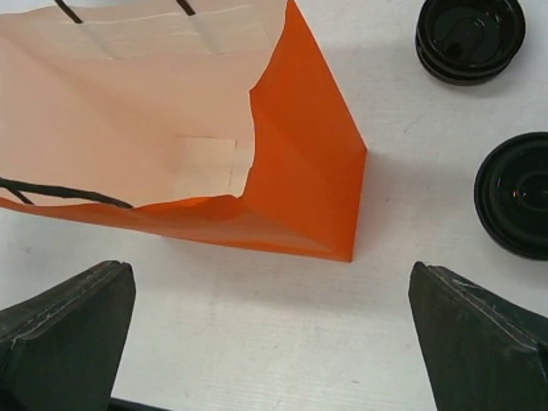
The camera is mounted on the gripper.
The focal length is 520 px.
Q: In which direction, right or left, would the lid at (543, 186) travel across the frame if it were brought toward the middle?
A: left
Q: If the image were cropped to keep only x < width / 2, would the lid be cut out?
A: yes
